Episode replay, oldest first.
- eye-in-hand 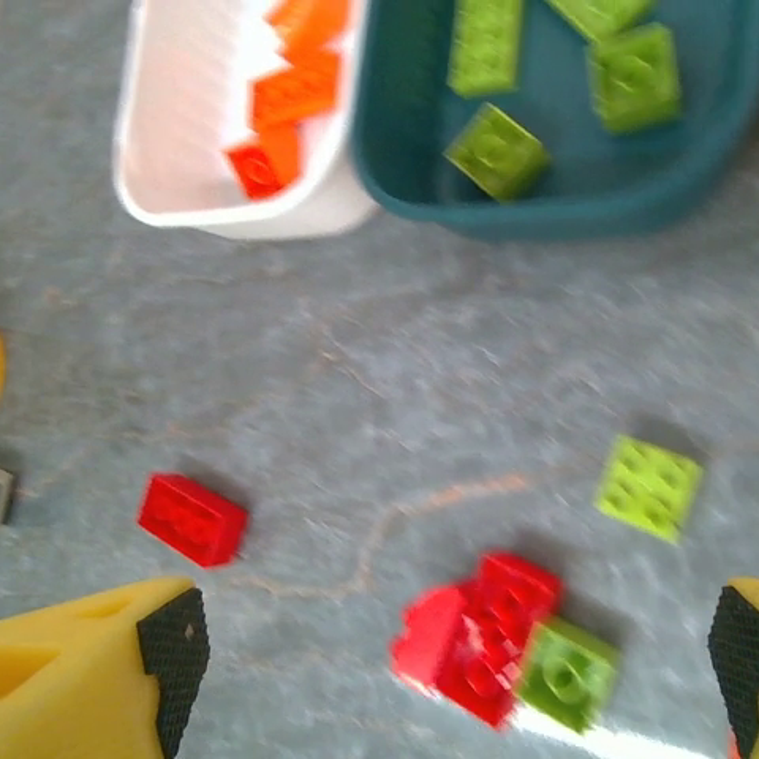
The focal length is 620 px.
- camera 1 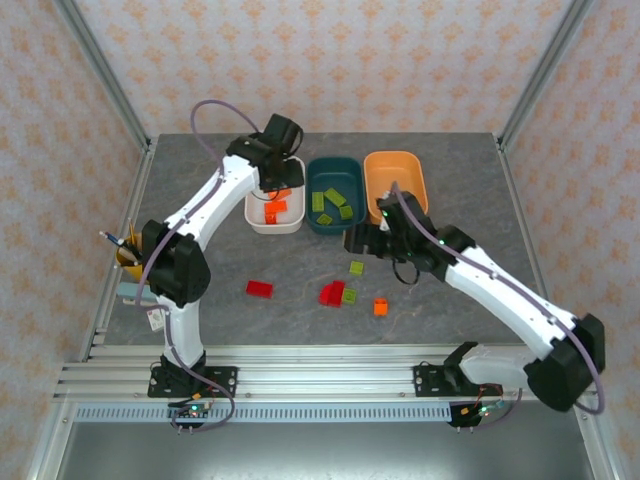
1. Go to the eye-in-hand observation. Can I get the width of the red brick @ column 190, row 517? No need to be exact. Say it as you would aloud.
Four centimetres.
